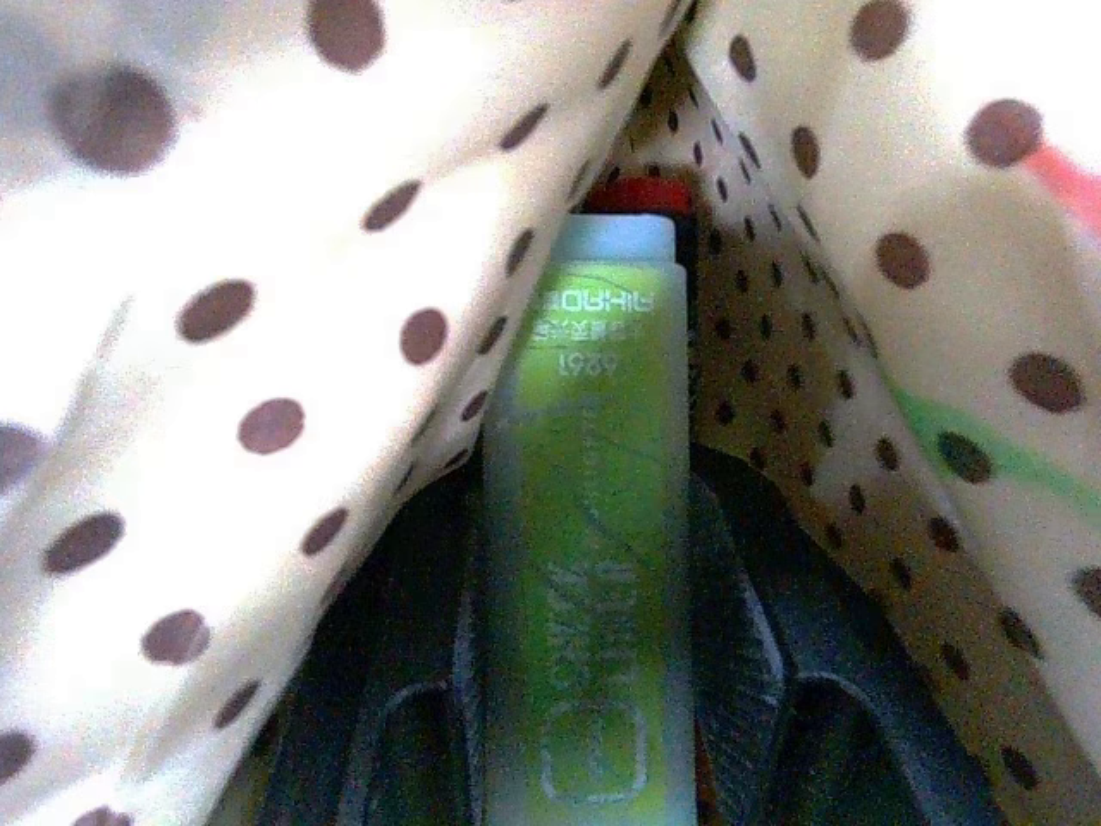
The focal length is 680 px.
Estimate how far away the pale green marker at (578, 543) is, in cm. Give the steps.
Actual size: about 2.2 cm
Edges: (492, 543), (682, 543)
Apparent size = 682 - 492 = 190 px
Depth = focal length * actual size / apparent size = 680 * 2.2 / 190 = 7.9 cm
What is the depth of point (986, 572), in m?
0.066
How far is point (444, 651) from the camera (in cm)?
6.0
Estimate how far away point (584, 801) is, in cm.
7.6
